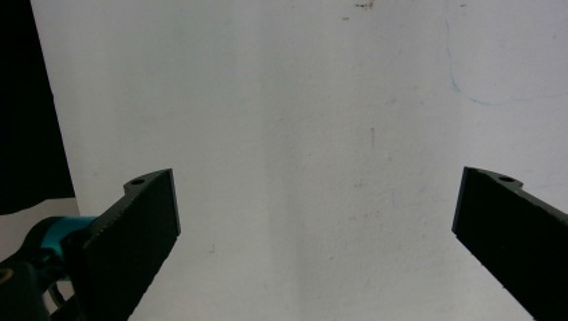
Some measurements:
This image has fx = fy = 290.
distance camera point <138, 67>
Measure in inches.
Approximately 8.5 in
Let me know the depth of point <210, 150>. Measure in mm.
Approximately 224 mm
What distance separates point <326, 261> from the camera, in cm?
Approximately 23.7 cm
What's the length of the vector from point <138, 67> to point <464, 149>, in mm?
Approximately 257 mm
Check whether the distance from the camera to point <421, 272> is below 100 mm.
No
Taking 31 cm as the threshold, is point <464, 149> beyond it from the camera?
No
